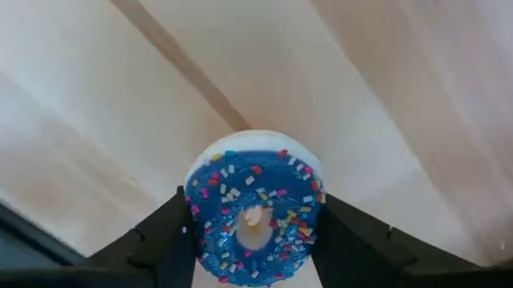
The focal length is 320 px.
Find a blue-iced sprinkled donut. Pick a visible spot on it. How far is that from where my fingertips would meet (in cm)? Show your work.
Where the fingertips would meet: pixel (251, 198), depth ≈ 10.9 cm
Blue-iced sprinkled donut: pixel (246, 179), depth ≈ 8.5 cm
Forward = object depth − fingertip depth = 8.5 − 10.9 = -2.4 cm
Right of the fingertips ≈ -0.4 cm
Down from the fingertips ≈ -0.9 cm
Straight-line distance = √(forward² + right² + down²) = √((-2.4)² + (-0.4)² + (-0.9)²) = 2.6 cm
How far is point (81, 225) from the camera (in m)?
0.13
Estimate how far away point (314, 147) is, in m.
0.11
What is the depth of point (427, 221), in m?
0.13
